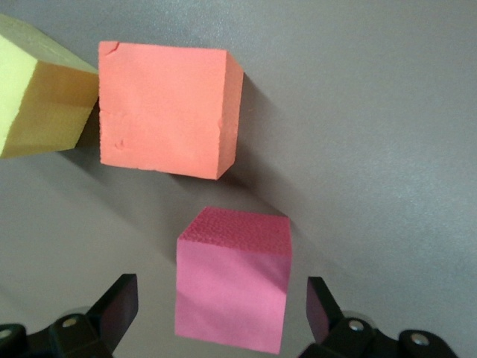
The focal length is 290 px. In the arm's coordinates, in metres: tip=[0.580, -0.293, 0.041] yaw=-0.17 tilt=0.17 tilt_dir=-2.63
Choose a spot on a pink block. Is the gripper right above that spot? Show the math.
Pink block: pixel (232, 288)
Going straight down, the gripper lands at: (222, 291)
Offset right in the image ≈ 0.009 m
Offset up in the image ≈ 0.010 m
Image right, in the arm's axes = (cos(yaw), sin(yaw)) = (cos(-0.17), sin(-0.17)) = (0.986, -0.169)
Image up, in the arm's axes = (-sin(yaw), cos(yaw)) = (0.169, 0.986)
Move = offset right × image right + offset up × image up = 0.009 × (0.986, -0.169) + 0.010 × (0.169, 0.986) = (0.011, 0.008) m
Target = tip + move = (0.580, -0.293) + (0.011, 0.008) = (0.591, -0.285) m
Length of the move = √(0.011² + 0.008²) = 0.014 m
Lined up (within 0.02 m)? 0.014 < 0.02, so yes
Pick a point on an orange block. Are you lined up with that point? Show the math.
Orange block: pixel (168, 112)
Going straight down, the gripper lands at: (222, 291)
Offset right in the image ≈ -0.020 m
Offset up in the image ≈ 0.099 m
Image right, in the arm's axes = (cos(yaw), sin(yaw)) = (cos(-0.17), sin(-0.17)) = (0.986, -0.169)
Image up, in the arm's axes = (-sin(yaw), cos(yaw)) = (0.169, 0.986)
Move = offset right × image right + offset up × image up = -0.020 × (0.986, -0.169) + 0.099 × (0.169, 0.986) = (-0.003, 0.101) m
Target = tip + move = (0.580, -0.293) + (-0.003, 0.101) = (0.577, -0.192) m
Length of the move = √((-0.003)² + 0.101²) = 0.101 m
Lined up (within 0.02 m)? 0.101 ≥ 0.02, so no
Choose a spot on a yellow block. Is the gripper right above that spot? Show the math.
Yellow block: pixel (33, 104)
Going straight down, the gripper lands at: (222, 291)
Offset right in the image ≈ -0.099 m
Offset up in the image ≈ 0.106 m
Image right, in the arm's axes = (cos(yaw), sin(yaw)) = (cos(-0.17), sin(-0.17)) = (0.986, -0.169)
Image up, in the arm's axes = (-sin(yaw), cos(yaw)) = (0.169, 0.986)
Move = offset right × image right + offset up × image up = -0.099 × (0.986, -0.169) + 0.106 × (0.169, 0.986) = (-0.080, 0.121) m
Target = tip + move = (0.580, -0.293) + (-0.080, 0.121) = (0.500, -0.172) m
Length of the move = √((-0.080)² + 0.121²) = 0.145 m
Lined up (within 0.02 m)? 0.145 ≥ 0.02, so no
